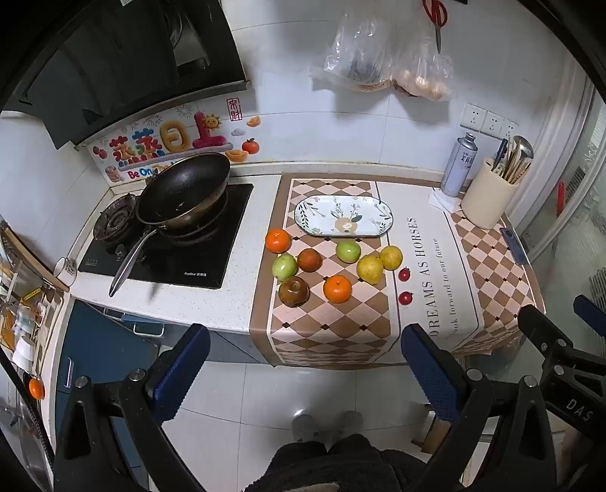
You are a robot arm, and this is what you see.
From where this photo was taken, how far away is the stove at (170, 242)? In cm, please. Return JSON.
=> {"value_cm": 63.3}
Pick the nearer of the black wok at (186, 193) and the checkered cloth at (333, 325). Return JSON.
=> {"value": "checkered cloth"}
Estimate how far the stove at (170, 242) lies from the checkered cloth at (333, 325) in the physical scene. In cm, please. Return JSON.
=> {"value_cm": 53.6}
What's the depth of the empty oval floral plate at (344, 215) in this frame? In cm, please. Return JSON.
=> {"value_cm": 65.1}
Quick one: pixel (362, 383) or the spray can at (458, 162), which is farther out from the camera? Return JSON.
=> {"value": "pixel (362, 383)"}
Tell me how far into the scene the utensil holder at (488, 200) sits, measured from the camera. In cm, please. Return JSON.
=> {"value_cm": 53.3}
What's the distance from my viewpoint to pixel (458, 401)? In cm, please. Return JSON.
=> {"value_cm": 5.5}
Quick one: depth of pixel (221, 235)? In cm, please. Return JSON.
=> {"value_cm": 63.5}
